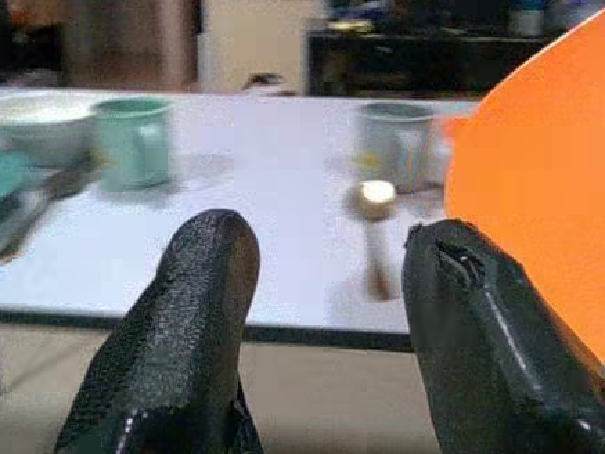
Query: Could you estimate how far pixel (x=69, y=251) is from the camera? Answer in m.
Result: It's 0.449 metres away.
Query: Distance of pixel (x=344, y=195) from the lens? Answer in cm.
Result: It's 56.1 centimetres away.
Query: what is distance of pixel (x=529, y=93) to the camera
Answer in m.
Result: It's roughly 0.240 metres from the lens.
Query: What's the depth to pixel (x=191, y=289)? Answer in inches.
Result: Pixel (x=191, y=289) sits about 2.8 inches away.
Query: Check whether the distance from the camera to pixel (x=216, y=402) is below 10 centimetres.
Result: yes
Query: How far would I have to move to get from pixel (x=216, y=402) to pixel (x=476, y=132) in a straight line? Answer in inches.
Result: approx 7.9 inches
